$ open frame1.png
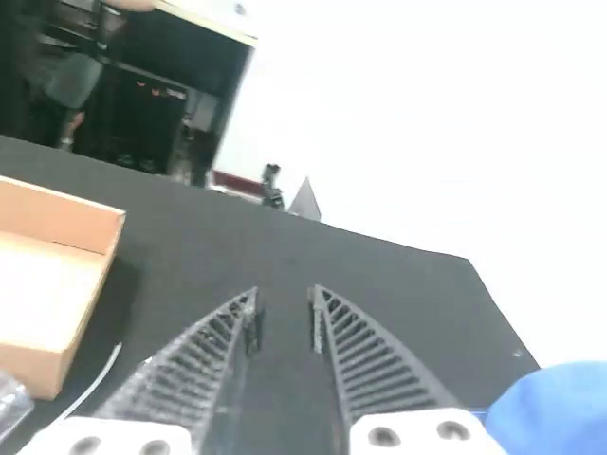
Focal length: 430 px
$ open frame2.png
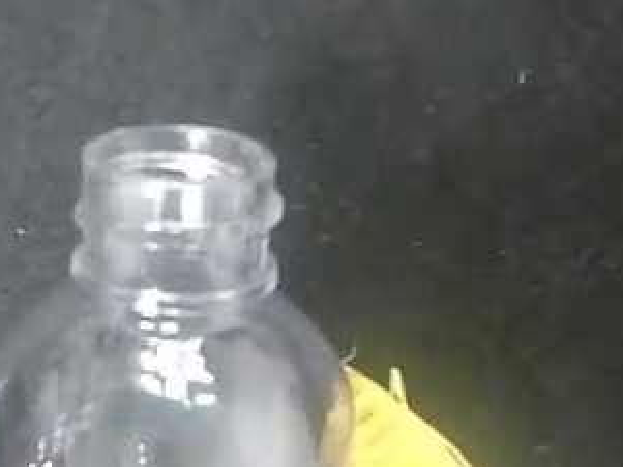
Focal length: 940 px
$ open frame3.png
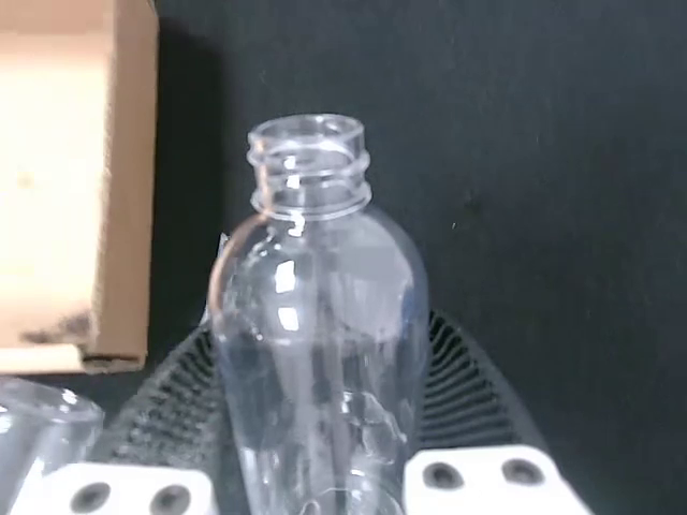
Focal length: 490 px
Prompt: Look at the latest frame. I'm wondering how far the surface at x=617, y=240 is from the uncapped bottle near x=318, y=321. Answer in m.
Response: 0.142 metres

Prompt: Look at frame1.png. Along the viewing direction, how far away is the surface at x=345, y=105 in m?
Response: 1.160 metres

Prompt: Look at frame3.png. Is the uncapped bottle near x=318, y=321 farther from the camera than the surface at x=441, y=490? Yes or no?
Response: yes

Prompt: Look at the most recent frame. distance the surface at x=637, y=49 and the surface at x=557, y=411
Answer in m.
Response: 0.159 metres

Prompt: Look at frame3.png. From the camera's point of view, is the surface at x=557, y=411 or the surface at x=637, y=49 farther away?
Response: the surface at x=637, y=49

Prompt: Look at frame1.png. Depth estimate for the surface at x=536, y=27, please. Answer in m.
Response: 0.621 metres

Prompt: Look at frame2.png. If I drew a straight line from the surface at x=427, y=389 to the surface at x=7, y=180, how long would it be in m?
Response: 0.071 metres

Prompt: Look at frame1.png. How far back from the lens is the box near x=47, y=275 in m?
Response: 0.339 metres

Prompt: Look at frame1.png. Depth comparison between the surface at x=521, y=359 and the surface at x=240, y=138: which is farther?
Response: the surface at x=240, y=138

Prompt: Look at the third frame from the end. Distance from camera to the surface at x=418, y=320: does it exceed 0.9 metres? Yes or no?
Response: no

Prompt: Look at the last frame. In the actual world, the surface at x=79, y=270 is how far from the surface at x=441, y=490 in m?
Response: 0.161 metres

